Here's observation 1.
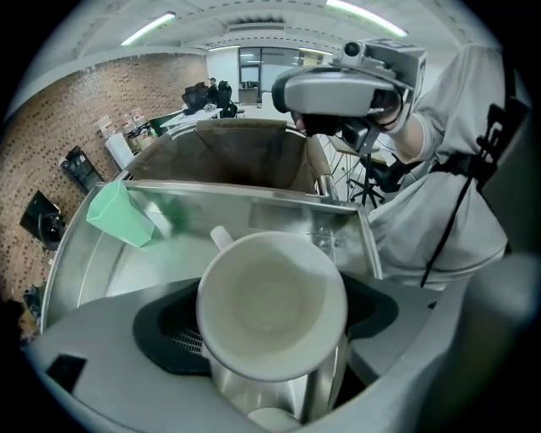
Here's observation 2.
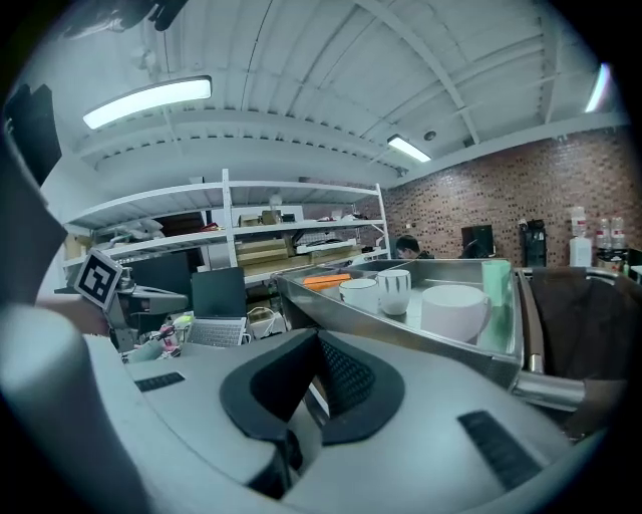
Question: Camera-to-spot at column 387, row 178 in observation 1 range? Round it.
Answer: It's about 111 cm away.

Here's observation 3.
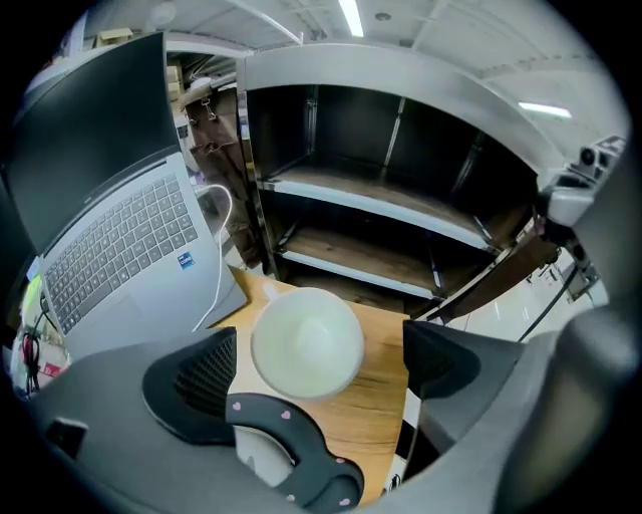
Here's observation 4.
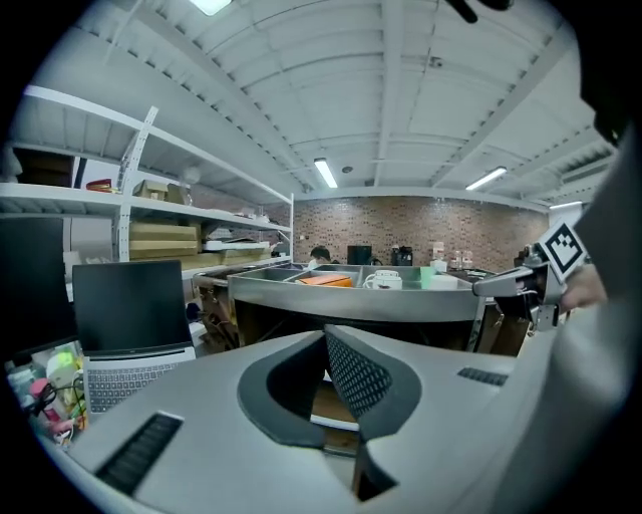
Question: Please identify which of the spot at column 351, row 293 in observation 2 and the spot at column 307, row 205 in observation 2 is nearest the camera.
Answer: It looks like the spot at column 351, row 293 in observation 2 is nearer.

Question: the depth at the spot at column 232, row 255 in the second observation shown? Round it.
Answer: Approximately 112 cm.

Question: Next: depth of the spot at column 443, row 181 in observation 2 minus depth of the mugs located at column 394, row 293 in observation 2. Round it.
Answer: Just about 202 cm.

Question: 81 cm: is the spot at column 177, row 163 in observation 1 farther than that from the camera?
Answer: no

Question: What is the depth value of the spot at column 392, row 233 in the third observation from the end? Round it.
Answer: It's about 357 cm away.

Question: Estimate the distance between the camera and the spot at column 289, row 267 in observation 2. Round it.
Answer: 141 cm from the camera.

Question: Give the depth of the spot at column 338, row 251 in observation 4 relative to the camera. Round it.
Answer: 367 cm or so.

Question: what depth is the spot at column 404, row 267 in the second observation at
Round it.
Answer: Maybe 49 cm.

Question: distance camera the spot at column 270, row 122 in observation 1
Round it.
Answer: Somewhere near 33 cm.

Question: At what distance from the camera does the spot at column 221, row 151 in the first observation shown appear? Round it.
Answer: I'd estimate 39 cm.

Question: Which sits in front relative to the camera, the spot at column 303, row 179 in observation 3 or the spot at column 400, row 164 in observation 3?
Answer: Going with the spot at column 303, row 179 in observation 3.

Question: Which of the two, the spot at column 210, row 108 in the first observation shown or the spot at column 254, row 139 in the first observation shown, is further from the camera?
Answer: The spot at column 210, row 108 in the first observation shown, by depth.

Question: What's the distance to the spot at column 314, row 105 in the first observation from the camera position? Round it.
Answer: About 7 cm from the camera.

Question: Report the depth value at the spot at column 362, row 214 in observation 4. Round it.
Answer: Estimated at 350 cm.

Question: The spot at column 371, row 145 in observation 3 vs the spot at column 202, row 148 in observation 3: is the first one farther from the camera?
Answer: yes

